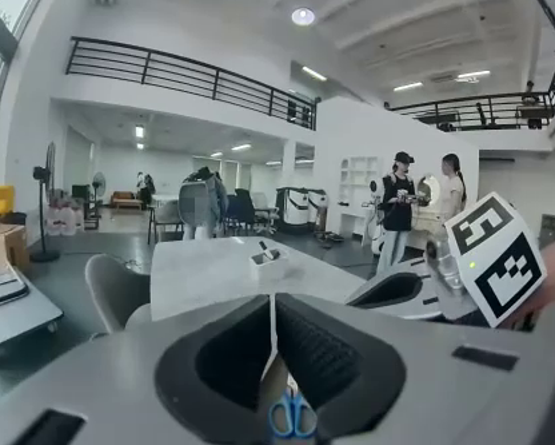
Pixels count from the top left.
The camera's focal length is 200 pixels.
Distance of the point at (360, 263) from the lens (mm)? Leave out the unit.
3150

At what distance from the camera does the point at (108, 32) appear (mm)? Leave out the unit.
2031

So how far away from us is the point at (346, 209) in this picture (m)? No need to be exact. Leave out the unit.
4.21

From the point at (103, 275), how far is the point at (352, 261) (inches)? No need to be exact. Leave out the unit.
130

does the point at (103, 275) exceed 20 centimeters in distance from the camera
Yes

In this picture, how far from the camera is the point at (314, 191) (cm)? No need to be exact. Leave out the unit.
473

